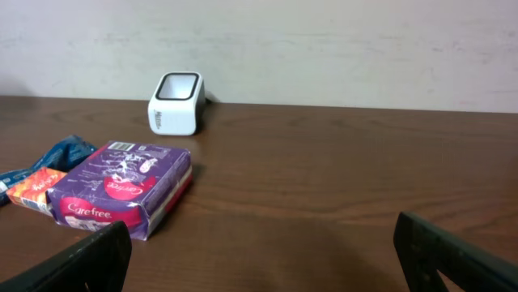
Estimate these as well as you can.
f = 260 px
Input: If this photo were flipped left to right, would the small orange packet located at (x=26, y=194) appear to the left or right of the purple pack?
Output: Right.
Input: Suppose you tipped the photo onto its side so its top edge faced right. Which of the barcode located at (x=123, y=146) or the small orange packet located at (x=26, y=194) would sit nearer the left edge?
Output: The small orange packet.
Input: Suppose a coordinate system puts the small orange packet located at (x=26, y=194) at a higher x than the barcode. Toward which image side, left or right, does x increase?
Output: Left.
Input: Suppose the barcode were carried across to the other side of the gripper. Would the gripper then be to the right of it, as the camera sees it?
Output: No.
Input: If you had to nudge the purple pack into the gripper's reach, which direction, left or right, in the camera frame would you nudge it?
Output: Right.
